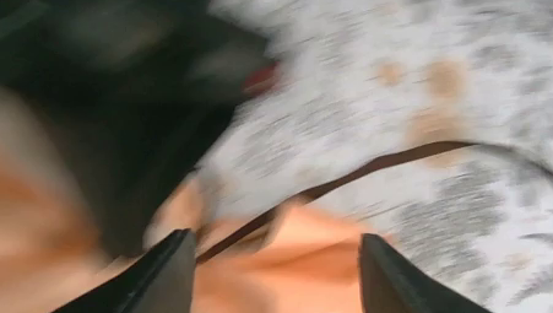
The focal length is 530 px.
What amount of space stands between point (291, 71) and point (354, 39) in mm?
50

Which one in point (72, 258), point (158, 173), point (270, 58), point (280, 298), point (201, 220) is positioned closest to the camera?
point (270, 58)

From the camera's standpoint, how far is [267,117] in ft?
1.12

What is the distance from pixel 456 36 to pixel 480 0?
3.5cm

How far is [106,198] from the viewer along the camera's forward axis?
163 millimetres

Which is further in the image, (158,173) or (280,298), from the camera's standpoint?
(280,298)

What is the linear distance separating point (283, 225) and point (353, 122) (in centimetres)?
12.6

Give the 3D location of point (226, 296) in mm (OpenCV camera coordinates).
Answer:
(-24, 67, 252)

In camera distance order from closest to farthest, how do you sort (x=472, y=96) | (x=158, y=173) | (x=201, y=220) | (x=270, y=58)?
(x=270, y=58)
(x=158, y=173)
(x=201, y=220)
(x=472, y=96)

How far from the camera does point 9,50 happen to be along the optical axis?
3.95 inches

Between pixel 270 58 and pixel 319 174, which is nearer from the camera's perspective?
pixel 270 58

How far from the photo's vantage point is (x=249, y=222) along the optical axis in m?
0.32

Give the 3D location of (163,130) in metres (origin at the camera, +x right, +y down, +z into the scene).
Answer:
(-0.035, -0.008, 0.166)

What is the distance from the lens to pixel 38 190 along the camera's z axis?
0.29 m

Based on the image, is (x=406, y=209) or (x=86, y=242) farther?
(x=406, y=209)

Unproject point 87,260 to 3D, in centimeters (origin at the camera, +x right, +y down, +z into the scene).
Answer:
(-9.5, 5.2, 26.4)

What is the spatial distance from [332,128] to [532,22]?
0.17 m

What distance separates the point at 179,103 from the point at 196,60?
0.100ft

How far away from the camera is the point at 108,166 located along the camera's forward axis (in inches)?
6.13

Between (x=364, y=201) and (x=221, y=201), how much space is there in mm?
89

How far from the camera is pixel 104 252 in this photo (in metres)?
0.19

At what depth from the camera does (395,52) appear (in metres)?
0.36

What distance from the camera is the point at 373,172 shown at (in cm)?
33.5
